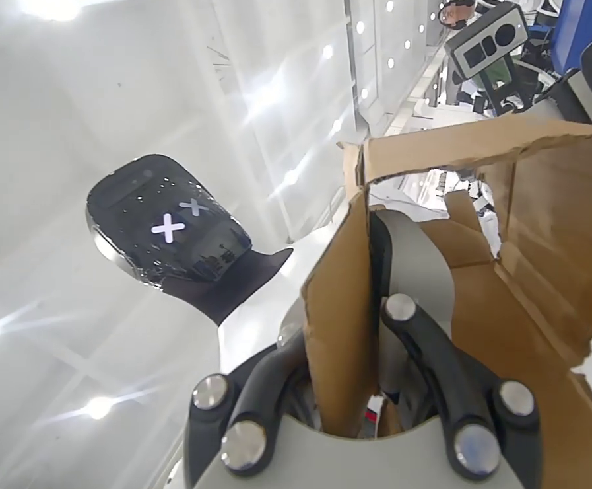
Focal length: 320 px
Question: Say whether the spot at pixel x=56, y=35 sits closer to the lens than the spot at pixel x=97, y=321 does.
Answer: Yes

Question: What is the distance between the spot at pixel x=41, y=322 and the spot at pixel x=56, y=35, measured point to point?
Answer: Best guess: 2.44 m.

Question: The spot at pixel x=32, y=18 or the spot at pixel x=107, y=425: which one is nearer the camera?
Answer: The spot at pixel x=32, y=18 is nearer the lens.

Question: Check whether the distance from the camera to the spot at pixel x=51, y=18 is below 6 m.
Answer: Yes

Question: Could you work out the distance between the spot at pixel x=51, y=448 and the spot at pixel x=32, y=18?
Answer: About 3.70 m apart.

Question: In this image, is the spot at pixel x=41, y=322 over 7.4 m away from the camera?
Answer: No

